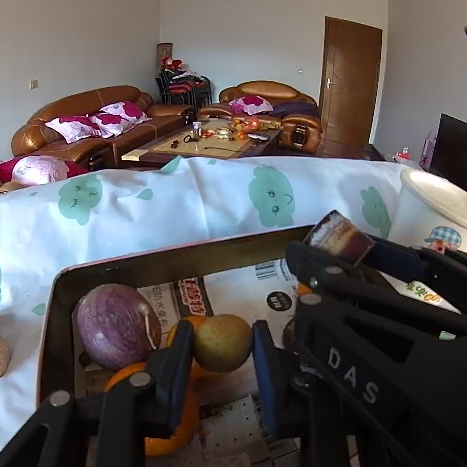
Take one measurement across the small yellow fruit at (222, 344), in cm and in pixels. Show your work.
True size ≈ 2.4 cm
Edge pixels: (222, 314), (222, 372)
Apparent size = 372 - 314 = 58 px
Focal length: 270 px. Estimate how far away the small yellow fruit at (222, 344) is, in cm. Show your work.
Distance = focal length * true size / apparent size = 270 * 2.4 / 58 = 11.2 cm
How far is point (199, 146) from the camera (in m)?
1.555
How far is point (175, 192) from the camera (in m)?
0.223
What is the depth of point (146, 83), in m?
3.306
